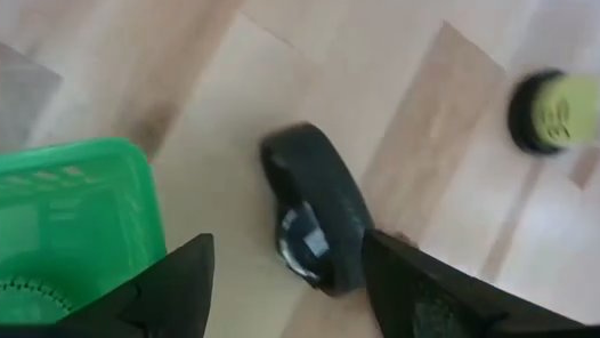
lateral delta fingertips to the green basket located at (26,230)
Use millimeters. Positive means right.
-95
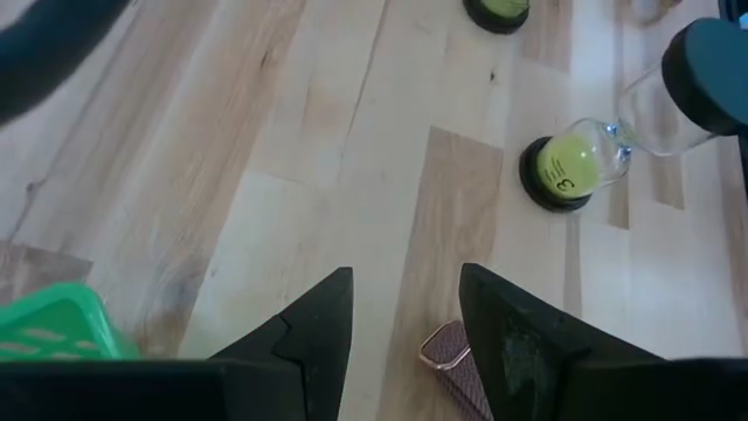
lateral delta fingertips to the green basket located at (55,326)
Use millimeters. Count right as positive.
-98
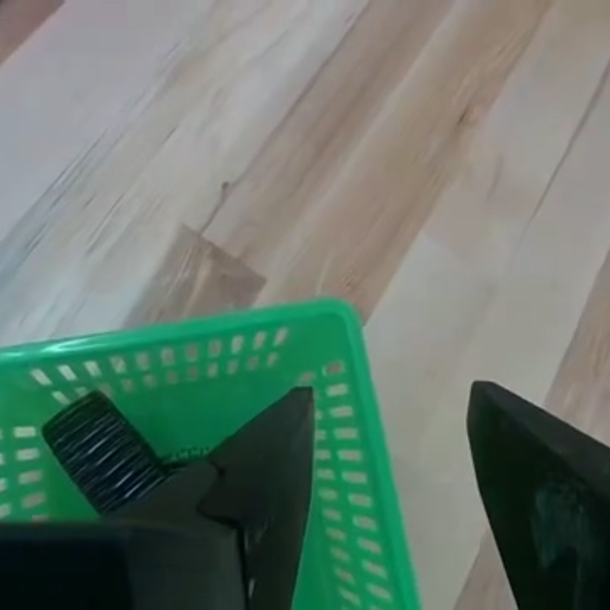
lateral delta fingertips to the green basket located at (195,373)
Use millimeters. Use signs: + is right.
-63
